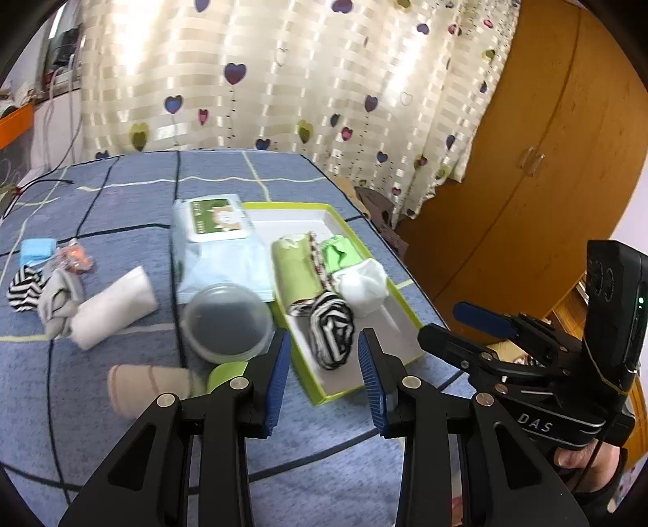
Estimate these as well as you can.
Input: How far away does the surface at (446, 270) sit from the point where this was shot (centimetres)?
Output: Its depth is about 100.8 cm.
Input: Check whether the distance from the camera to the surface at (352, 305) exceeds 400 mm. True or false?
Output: false
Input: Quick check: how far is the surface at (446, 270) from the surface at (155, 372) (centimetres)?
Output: About 109.9 cm, straight-line.
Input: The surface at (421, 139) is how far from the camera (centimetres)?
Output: 79.5 cm or so.
